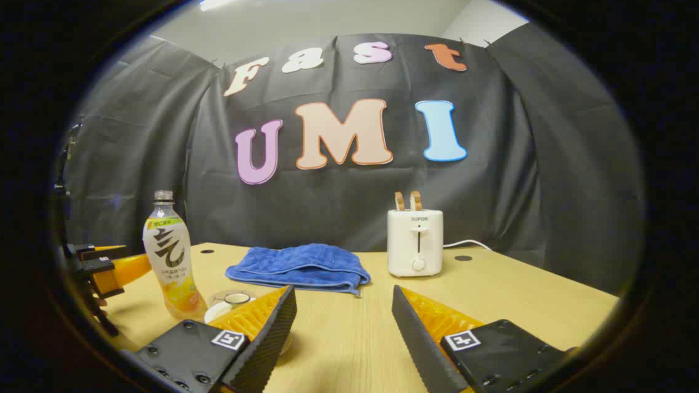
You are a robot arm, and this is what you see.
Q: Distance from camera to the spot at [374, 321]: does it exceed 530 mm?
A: no
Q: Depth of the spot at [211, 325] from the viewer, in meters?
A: Somewhere near 0.064 m.
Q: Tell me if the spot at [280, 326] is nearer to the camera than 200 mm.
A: yes
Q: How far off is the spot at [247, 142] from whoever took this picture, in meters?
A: Somewhere near 0.810 m.
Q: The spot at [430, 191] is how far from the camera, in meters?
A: 0.648 m, roughly.
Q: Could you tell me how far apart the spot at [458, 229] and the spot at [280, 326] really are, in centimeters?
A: Somewhere around 66.8 cm.
